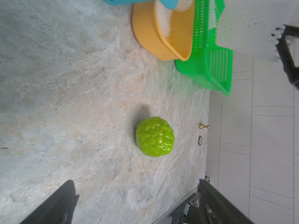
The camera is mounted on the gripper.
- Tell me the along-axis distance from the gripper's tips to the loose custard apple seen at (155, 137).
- 13.4 centimeters.
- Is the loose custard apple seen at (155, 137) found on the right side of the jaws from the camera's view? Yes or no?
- Yes.
